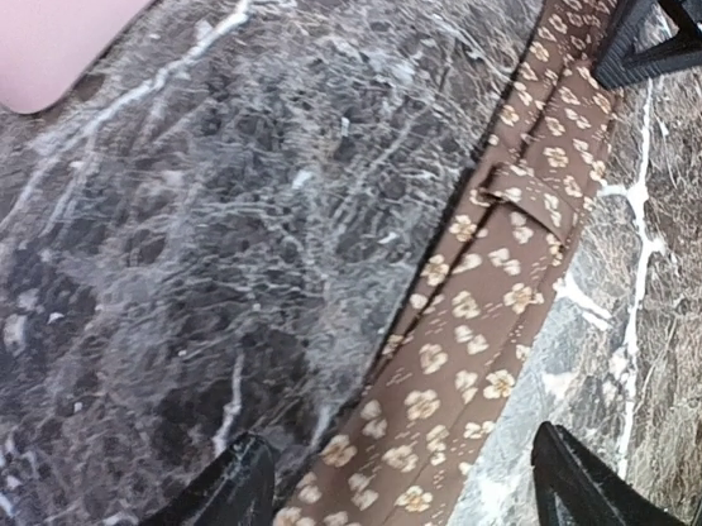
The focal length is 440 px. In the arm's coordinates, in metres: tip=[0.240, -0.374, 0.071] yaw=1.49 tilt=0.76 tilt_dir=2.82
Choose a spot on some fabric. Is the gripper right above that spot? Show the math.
Fabric: at (395, 468)
Spot straight below the gripper: (371, 425)
Offset right in the picture ≈ 0.007 m
Offset up in the picture ≈ -0.016 m
Picture right, in the arm's axes = (cos(yaw), sin(yaw)) = (cos(1.49), sin(1.49)) = (0.081, 0.997)
Picture up, in the arm's axes = (-sin(yaw), cos(yaw)) = (-0.997, 0.081)
Move = offset right × picture right + offset up × picture up = 0.007 × (0.081, 0.997) + (-0.016) × (-0.997, 0.081) = (0.017, 0.006) m
New position = tip + move = (0.240, -0.374) + (0.017, 0.006) = (0.257, -0.368) m
Length of the move = √(0.017² + 0.006²) = 0.018 m
Lined up (within 0.02 m)? 0.018 < 0.02, so yes
